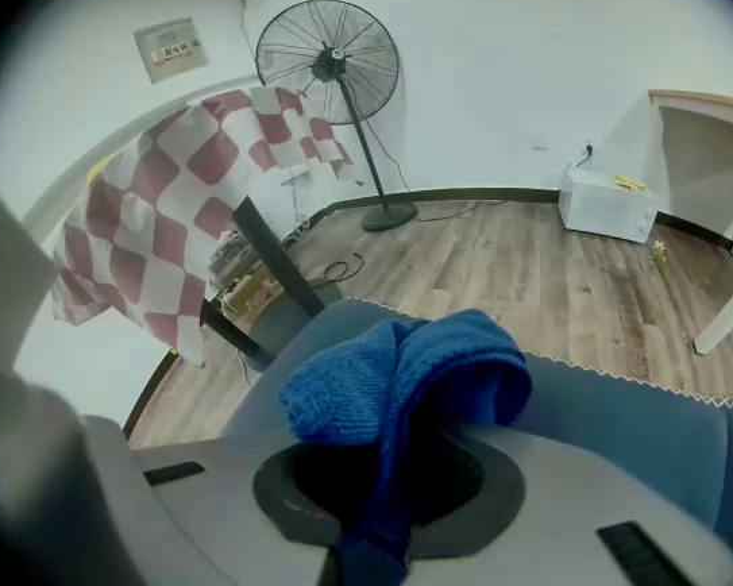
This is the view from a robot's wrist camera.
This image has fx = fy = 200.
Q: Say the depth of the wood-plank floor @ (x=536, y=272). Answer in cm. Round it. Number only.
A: 63
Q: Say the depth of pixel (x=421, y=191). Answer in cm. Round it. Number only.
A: 141
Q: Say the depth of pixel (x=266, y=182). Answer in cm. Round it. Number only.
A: 158
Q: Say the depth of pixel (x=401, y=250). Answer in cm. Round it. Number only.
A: 106
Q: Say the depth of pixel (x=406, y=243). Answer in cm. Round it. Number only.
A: 109
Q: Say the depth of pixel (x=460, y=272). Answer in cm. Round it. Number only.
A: 79
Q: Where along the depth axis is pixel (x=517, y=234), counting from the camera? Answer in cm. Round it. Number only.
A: 82
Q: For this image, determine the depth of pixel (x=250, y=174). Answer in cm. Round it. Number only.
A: 28
